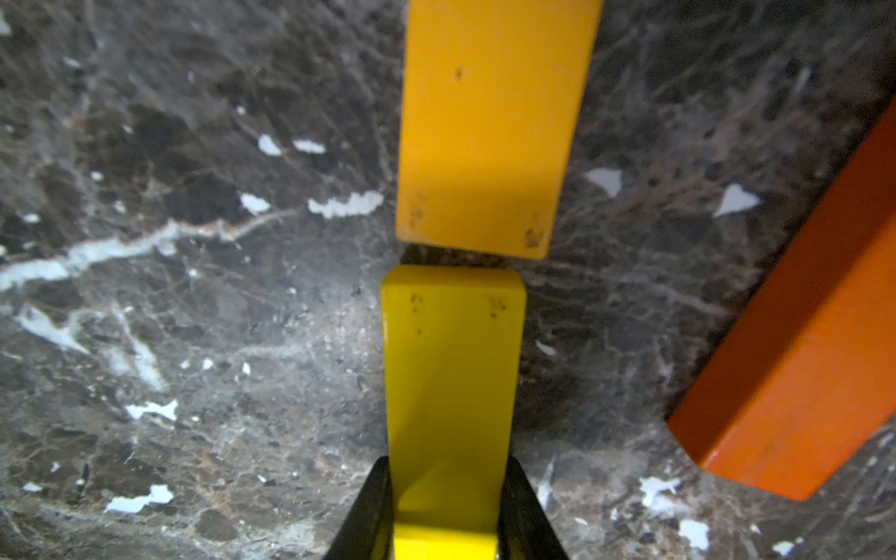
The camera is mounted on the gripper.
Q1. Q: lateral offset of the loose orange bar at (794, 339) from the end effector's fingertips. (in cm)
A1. right by 7.0

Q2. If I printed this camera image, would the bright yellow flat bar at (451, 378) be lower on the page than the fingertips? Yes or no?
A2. No

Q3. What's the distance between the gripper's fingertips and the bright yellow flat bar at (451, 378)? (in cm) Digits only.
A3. 4.1

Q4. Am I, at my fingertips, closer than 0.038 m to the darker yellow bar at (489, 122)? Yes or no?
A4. No

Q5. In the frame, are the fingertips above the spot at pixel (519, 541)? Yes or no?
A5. Yes

